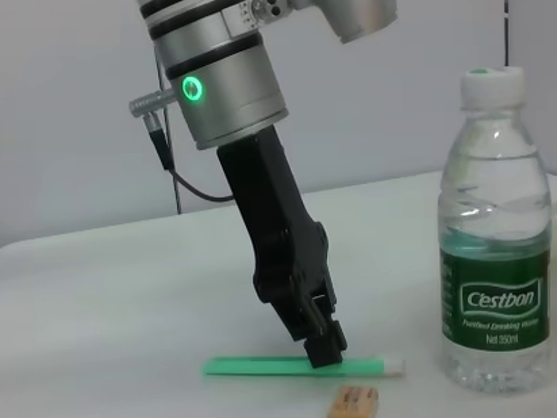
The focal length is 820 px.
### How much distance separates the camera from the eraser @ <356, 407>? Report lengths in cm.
Around 43.8 cm

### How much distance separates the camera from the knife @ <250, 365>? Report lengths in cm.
Around 51.0 cm

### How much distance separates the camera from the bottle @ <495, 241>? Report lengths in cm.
Around 44.1 cm

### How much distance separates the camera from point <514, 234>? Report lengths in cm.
Around 43.9 cm

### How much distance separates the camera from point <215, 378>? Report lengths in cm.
Around 51.1 cm

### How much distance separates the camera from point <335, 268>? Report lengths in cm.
Around 69.2 cm

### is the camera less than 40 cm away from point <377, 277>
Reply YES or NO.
NO

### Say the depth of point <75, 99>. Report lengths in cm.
Around 84.7 cm

